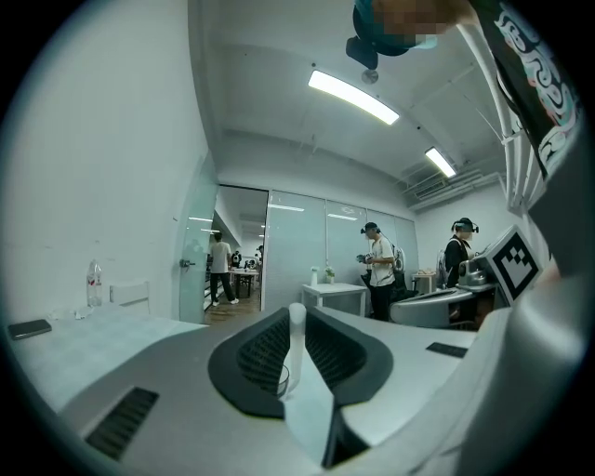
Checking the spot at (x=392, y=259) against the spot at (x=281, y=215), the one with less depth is the spot at (x=392, y=259).
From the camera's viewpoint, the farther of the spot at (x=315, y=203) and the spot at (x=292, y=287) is the spot at (x=315, y=203).
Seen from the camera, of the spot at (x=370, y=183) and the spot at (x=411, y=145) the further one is the spot at (x=370, y=183).
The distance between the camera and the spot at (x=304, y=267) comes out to 2.31 m.
